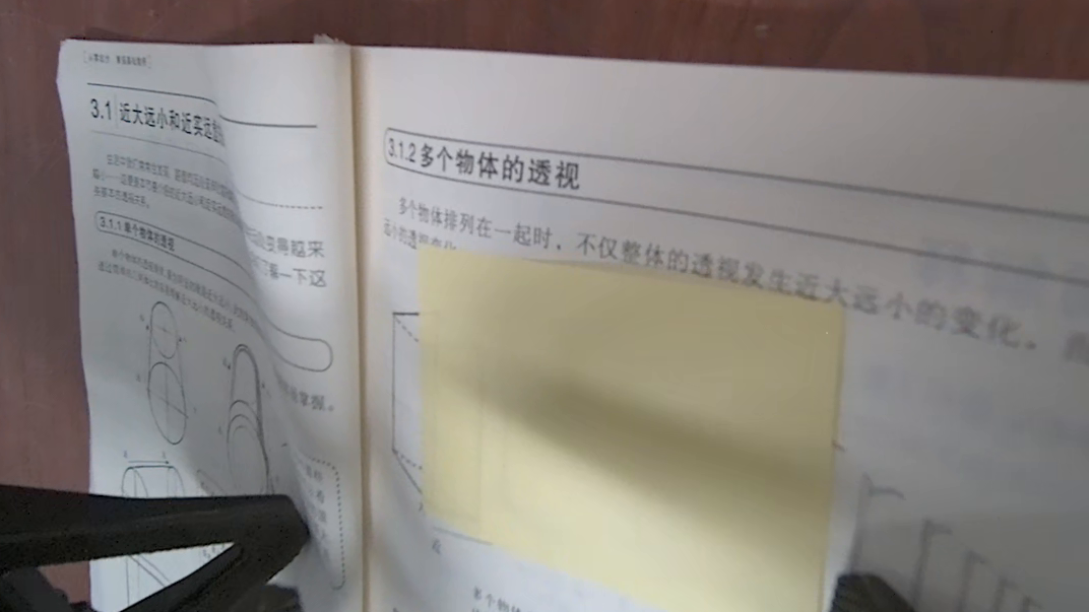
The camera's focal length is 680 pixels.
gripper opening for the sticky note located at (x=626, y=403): 5.5 centimetres
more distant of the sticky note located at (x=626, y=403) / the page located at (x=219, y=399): the page
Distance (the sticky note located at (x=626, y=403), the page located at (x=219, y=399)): 14.9 centimetres
